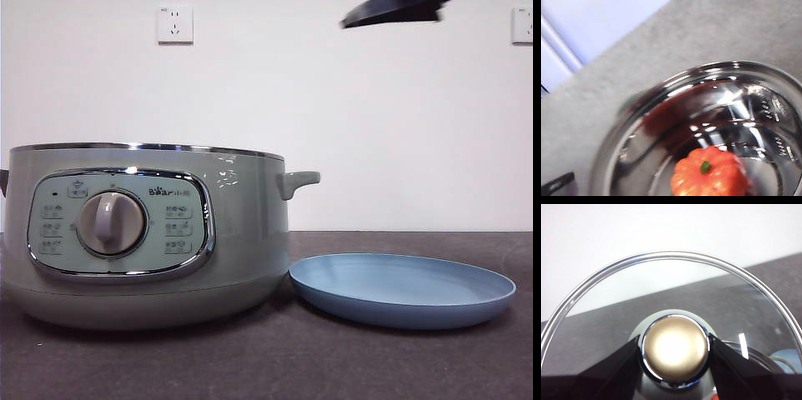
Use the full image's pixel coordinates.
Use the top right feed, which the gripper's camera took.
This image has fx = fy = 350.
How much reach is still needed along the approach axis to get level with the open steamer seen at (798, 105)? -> Roughly 7.9in.
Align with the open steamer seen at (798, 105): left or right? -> Right.
